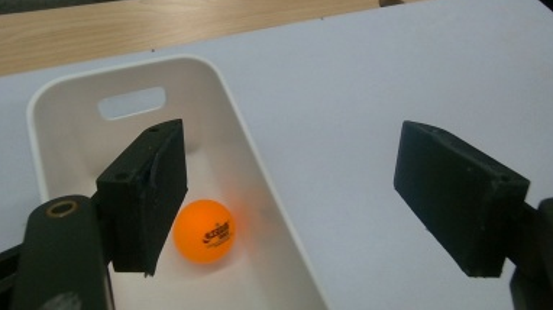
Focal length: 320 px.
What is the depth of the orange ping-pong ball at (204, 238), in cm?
20.8
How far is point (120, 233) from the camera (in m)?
0.071
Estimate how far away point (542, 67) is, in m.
0.409
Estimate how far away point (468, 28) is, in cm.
42.4
